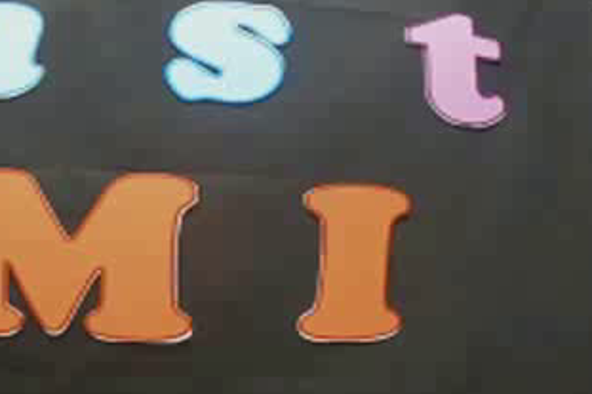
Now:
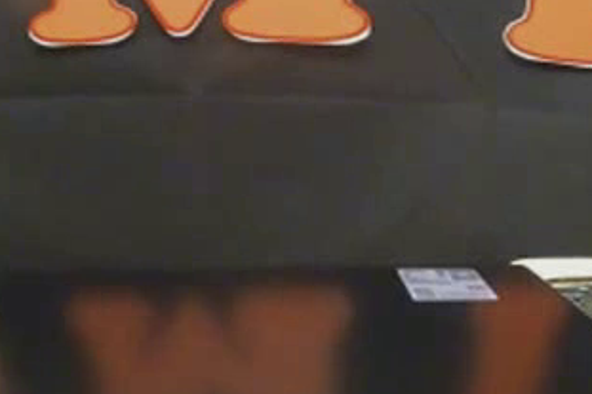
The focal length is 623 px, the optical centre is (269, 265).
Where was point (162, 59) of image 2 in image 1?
[42, 348]
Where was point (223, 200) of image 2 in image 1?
out of view
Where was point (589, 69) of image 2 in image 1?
[369, 342]
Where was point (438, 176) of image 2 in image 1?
out of view
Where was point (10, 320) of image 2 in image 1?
out of view
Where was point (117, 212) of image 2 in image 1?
out of view
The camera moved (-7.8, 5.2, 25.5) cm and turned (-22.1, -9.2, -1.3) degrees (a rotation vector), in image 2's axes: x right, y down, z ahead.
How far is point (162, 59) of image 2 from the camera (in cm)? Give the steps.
Match in image 1: (42, 348)
Lens distortion: too large to triangulate
Estimated depth ≈ 71.6 cm
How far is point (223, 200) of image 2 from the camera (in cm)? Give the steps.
Match in image 1: out of view, so can't triangulate
Estimated depth ≈ 78.5 cm
